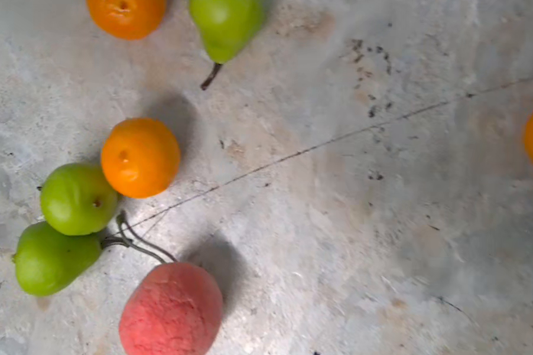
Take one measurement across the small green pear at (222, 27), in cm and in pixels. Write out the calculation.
Actual size ~ 2.6 cm
Opposite edges: (199, 31), (264, 21)
Size in pixels = sqrt((264 - 199)**2 + (31 - 21)**2) = 66 px
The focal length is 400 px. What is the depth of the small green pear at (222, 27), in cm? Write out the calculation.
Depth = focal length * actual size / size in pixels = 400 * 2.6 / 66 = 15.8 cm
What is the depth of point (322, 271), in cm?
17.4
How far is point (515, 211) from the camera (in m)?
0.159
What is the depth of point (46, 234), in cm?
17.4
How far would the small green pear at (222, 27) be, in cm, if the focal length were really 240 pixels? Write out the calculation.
Depth = focal length * actual size / size in pixels = 240 * 2.6 / 66 = 9.5 cm
